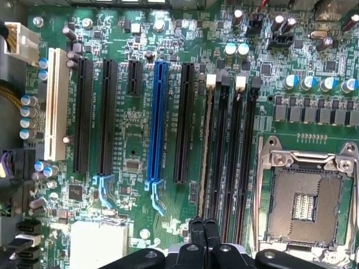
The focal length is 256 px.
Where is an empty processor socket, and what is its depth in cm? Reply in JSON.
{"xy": [306, 205], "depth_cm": 19.1}
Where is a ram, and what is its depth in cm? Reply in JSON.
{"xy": [206, 146], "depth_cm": 19.5}
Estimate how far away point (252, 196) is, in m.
0.20
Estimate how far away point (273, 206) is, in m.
0.19
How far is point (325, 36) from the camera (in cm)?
18.2
